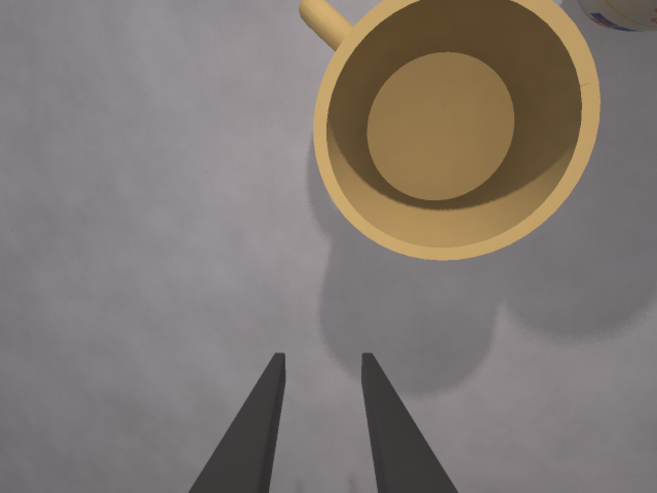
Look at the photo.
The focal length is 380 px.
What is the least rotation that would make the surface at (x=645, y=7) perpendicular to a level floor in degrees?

3

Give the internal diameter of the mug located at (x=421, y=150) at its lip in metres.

0.08

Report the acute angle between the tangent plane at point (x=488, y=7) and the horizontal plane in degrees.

88

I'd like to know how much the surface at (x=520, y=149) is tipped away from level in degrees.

84

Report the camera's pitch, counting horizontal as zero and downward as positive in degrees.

68

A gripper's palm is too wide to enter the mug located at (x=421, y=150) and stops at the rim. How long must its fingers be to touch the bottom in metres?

0.07

